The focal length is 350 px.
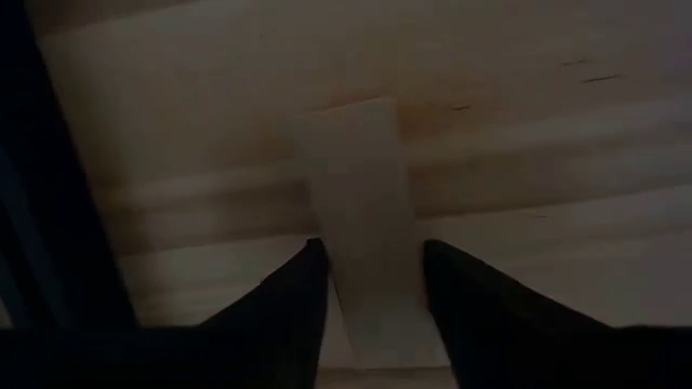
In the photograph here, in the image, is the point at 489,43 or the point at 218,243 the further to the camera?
the point at 218,243

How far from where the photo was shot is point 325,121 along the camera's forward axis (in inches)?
3.47

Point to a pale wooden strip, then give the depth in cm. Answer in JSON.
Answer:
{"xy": [361, 233], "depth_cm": 9.6}

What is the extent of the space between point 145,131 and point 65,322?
5.8 centimetres

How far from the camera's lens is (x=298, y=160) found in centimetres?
9.8

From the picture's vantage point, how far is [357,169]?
9.0 cm

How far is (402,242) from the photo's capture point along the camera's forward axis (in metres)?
0.10

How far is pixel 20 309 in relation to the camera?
9.5cm

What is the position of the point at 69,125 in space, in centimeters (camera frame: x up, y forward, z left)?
(2.1, 10.0, 8.1)

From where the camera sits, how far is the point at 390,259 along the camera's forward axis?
9.8 centimetres

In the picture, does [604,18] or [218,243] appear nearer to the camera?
[604,18]

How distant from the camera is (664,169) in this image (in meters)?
0.09

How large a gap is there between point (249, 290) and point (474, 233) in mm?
71

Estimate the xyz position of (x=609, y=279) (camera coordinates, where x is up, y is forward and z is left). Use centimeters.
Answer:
(-2.4, 10.0, -7.6)

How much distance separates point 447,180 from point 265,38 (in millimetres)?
61

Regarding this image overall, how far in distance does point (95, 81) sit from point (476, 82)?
0.10 m

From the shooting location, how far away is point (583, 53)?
0.09 meters
